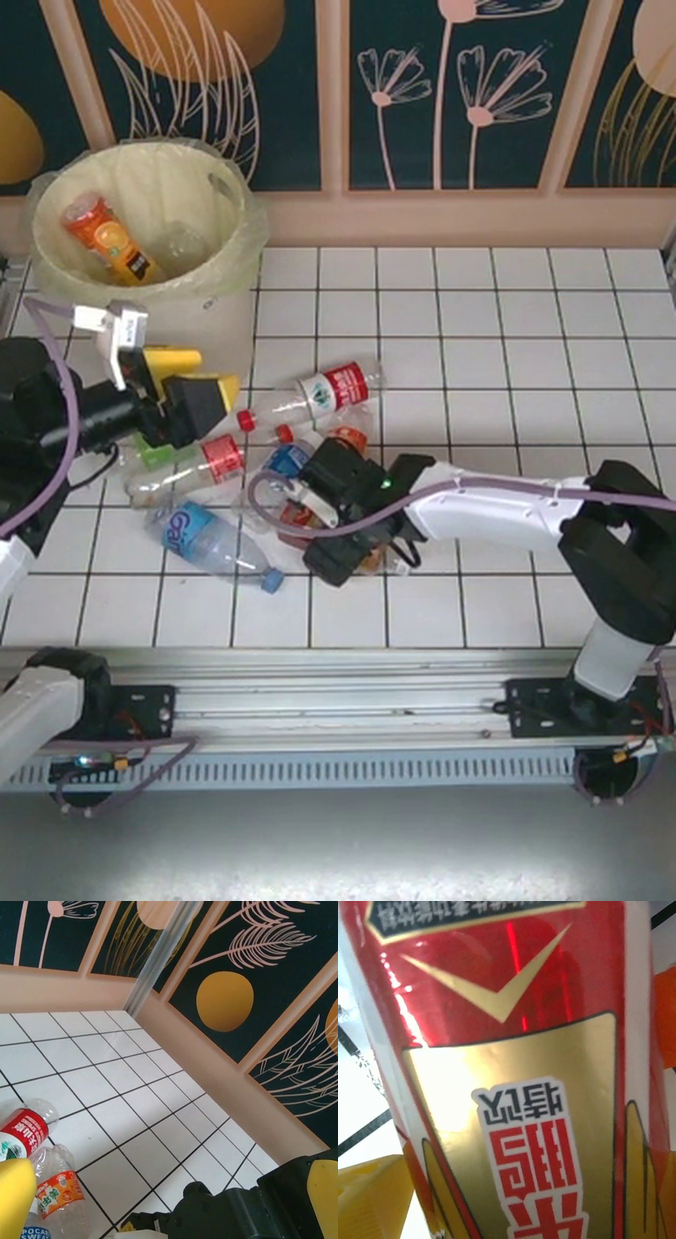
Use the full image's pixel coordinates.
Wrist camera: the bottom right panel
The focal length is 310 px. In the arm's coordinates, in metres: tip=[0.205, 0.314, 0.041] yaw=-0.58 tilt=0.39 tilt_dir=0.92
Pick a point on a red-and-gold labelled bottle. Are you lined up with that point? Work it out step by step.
Red-and-gold labelled bottle: at (515, 1061)
Going straight down, the gripper lands at: (536, 1169)
Offset right in the image ≈ -0.004 m
Offset up in the image ≈ 0.036 m
Image right, in the arm's axes = (cos(yaw), sin(yaw)) = (cos(-0.58), sin(-0.58)) = (0.836, -0.548)
Image up, in the arm's axes = (-sin(yaw), cos(yaw)) = (0.548, 0.836)
Move = offset right × image right + offset up × image up = -0.004 × (0.836, -0.548) + 0.036 × (0.548, 0.836) = (0.016, 0.032) m
Goal = tip + move = (0.205, 0.314) + (0.016, 0.032) = (0.221, 0.346) m
Length of the move = √(0.016² + 0.032²) = 0.036 m
Lined up (within 0.02 m)? 0.036 ≥ 0.02, so no
